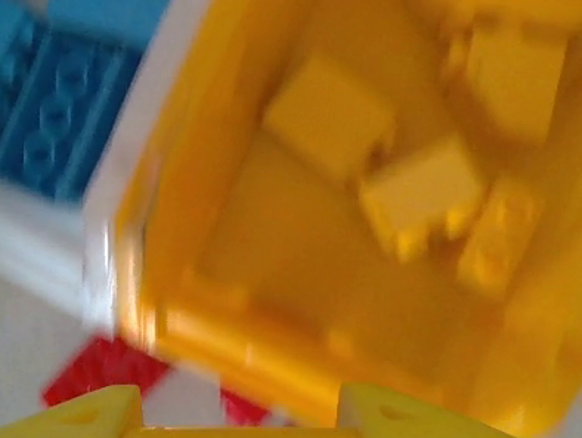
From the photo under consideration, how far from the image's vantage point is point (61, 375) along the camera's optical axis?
226 millimetres

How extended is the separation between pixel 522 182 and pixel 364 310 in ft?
0.229

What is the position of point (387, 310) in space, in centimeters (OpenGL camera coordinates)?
(3.5, -3.3, -21.9)

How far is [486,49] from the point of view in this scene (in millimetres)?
196

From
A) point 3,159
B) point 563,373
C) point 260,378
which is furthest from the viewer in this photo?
point 3,159

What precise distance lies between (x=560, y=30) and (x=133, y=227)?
0.497 feet

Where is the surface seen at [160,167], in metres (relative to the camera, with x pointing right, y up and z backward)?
(-0.036, 0.014, -0.156)

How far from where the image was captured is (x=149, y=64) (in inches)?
6.17

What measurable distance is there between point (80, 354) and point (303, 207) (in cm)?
10.6

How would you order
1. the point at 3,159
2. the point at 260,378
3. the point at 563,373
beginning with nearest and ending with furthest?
1. the point at 563,373
2. the point at 260,378
3. the point at 3,159

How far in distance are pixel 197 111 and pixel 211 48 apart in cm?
1.8

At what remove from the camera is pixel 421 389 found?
19.3 centimetres

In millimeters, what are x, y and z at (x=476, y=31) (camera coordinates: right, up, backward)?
(61, 62, -198)

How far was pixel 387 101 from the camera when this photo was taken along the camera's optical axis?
8.47 inches

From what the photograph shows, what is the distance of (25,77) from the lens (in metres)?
0.214

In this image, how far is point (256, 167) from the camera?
0.223 m

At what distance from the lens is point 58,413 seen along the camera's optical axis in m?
0.078

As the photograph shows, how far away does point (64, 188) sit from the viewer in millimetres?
207

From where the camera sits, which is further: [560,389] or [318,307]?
[318,307]

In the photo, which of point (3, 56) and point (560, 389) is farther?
point (3, 56)

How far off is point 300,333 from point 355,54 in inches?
4.14

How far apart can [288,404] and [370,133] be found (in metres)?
0.096

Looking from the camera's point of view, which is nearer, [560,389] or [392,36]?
[560,389]
